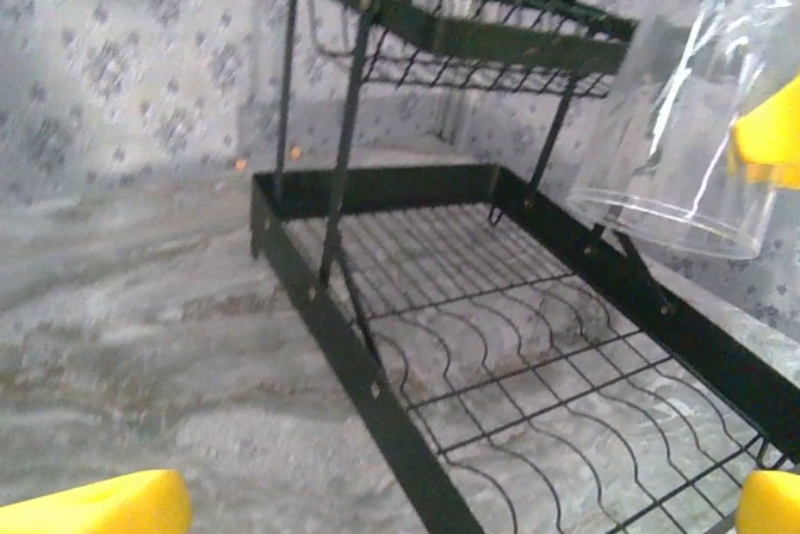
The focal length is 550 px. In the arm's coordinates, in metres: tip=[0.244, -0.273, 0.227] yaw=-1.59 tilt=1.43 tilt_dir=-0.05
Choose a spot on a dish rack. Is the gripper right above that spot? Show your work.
Dish rack: at (570, 428)
Going straight down, the gripper lands: below the picture
Error right in the picture ≈ 0.133 m
Error up in the picture ≈ 0.229 m
Picture right, in the arm's axes = (cos(yaw), sin(yaw)) = (cos(-1.59), sin(-1.59)) = (-0.019, -1.000)
Picture up, in the arm's axes = (-sin(yaw), cos(yaw)) = (1.000, -0.019)
Move = error right * picture right + error up * picture up = 0.133 * (-0.019, -1.000) + 0.229 * (1.000, -0.019) = (0.226, -0.137) m
New position = tip + move = (0.244, -0.273) + (0.226, -0.137) = (0.470, -0.410) m
Length of the move = sqrt(0.226^2 + (-0.137)^2) = 0.264 m
Lined up (within 0.02 m)? 0.264 >= 0.02, so no
